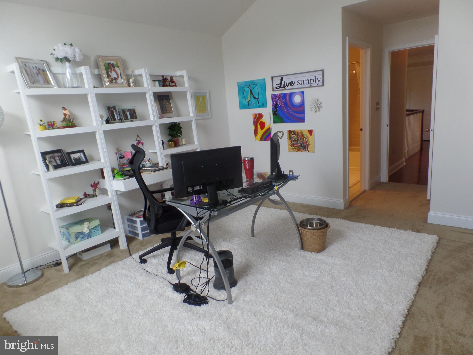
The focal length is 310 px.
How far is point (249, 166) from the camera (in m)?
2.929
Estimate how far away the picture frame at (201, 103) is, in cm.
458.5
